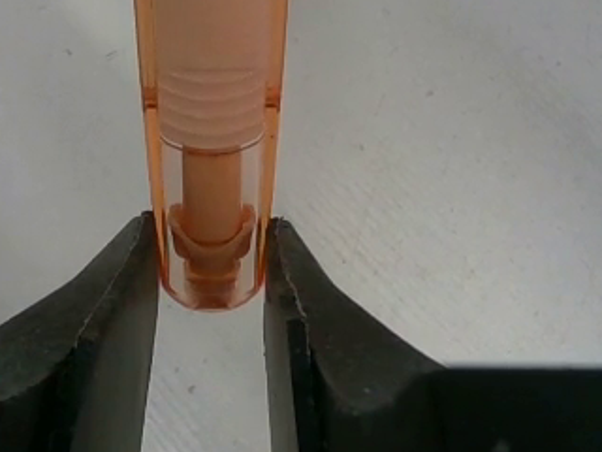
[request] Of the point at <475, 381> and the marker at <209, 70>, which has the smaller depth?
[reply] It looks like the point at <475, 381> is nearer.
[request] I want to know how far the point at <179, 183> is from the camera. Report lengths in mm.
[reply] I'd estimate 134 millimetres.
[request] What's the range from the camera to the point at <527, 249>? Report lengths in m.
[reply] It's 0.316 metres away.
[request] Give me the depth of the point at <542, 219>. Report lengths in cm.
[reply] Maybe 31.8 centimetres.
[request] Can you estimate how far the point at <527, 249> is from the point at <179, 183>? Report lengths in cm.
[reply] It comes to 21.6 centimetres.
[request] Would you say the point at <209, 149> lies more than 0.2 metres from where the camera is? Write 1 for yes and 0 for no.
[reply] 0
